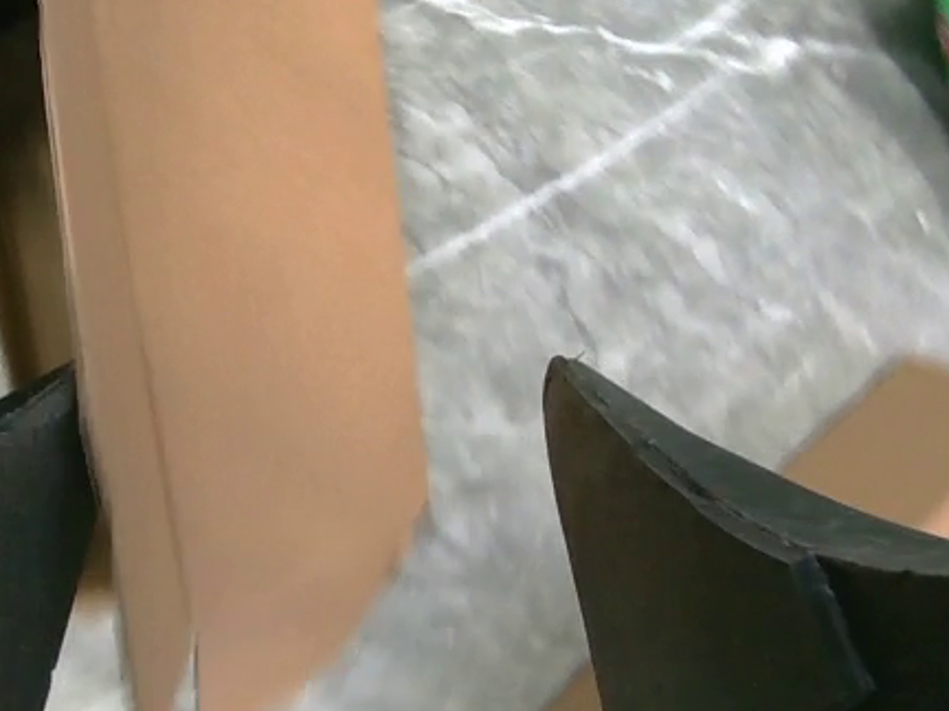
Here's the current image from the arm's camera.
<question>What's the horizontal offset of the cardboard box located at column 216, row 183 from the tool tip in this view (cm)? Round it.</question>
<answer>3 to the left</answer>
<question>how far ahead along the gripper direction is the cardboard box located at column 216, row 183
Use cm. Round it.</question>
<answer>6</answer>
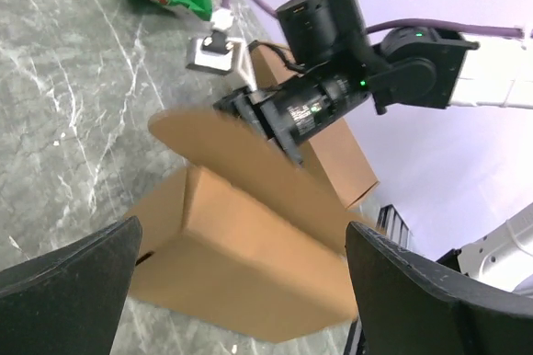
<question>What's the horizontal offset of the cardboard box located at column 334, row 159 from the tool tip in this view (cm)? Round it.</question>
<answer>11 to the right</answer>
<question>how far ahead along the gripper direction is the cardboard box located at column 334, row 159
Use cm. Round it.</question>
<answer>27</answer>
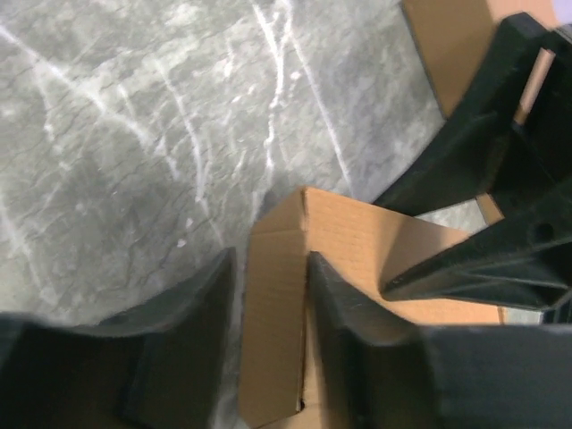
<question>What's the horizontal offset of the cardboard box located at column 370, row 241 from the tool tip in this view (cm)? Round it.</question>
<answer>5 to the right</answer>
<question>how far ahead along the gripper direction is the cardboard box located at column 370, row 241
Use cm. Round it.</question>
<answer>2</answer>
